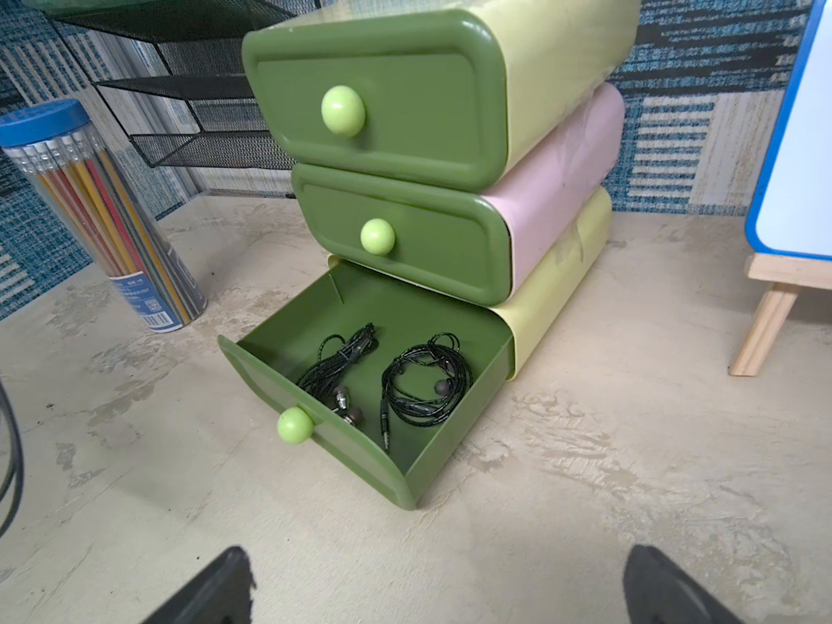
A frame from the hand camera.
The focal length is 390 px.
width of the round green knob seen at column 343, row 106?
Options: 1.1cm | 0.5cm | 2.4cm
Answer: 2.4cm
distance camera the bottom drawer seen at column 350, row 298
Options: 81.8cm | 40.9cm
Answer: 40.9cm
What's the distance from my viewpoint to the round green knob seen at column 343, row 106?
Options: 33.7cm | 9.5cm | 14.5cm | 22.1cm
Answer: 22.1cm
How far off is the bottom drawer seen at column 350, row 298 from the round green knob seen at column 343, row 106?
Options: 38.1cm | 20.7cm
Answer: 20.7cm
